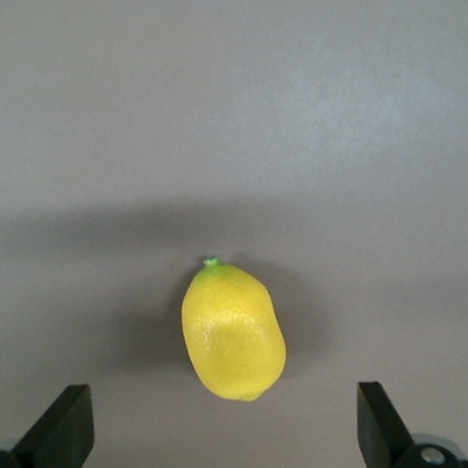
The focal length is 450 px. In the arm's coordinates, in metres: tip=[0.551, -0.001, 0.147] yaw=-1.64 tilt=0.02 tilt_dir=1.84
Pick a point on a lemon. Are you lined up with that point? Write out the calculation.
Lemon: pixel (235, 346)
Spot straight below the gripper: (239, 305)
Offset right in the image ≈ -0.002 m
Offset up in the image ≈ -0.022 m
Image right, in the arm's axes = (cos(yaw), sin(yaw)) = (cos(-1.64), sin(-1.64)) = (-0.069, -0.998)
Image up, in the arm's axes = (-sin(yaw), cos(yaw)) = (0.998, -0.069)
Move = offset right × image right + offset up × image up = -0.002 × (-0.069, -0.998) + (-0.022) × (0.998, -0.069) = (-0.022, 0.004) m
New position = tip + move = (0.551, -0.001) + (-0.022, 0.004) = (0.529, 0.003) m
Distance to move = √((-0.022)² + 0.004²) = 0.022 m
Lined up (within 0.02 m)? 0.022 ≥ 0.02, so no
